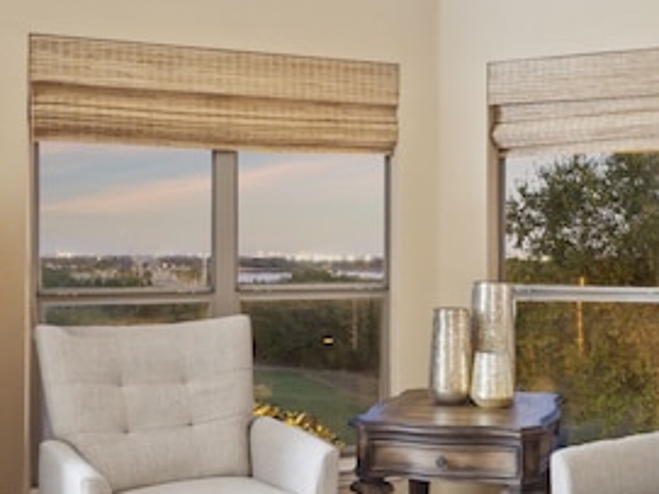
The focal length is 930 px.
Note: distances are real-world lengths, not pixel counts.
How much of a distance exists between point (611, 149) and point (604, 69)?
326 millimetres

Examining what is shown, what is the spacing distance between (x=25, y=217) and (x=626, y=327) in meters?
2.43

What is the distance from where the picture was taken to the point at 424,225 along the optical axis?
4.12 metres

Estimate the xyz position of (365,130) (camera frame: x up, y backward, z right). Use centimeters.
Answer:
(50, -406, 17)

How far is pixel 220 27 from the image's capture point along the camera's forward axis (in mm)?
3954

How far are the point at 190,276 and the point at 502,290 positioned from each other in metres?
1.36

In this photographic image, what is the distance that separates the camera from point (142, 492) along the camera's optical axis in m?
3.13

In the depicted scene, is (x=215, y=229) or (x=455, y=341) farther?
(x=215, y=229)

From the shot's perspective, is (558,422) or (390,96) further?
(390,96)

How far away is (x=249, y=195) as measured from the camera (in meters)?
4.11

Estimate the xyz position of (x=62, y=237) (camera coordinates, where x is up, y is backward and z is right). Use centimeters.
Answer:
(3, -395, -104)

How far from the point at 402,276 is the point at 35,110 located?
1.58 m

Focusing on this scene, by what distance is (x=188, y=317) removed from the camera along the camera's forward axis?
408cm

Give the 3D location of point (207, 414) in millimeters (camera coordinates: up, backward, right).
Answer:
(-601, -3429, -422)

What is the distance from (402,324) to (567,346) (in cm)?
73

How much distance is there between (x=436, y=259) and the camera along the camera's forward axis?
13.5 ft

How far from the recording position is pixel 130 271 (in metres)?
4.01

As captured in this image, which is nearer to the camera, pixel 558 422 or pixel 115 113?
pixel 558 422

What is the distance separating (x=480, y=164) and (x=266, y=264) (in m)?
1.02

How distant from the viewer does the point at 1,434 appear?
376 cm

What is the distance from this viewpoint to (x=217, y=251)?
406cm
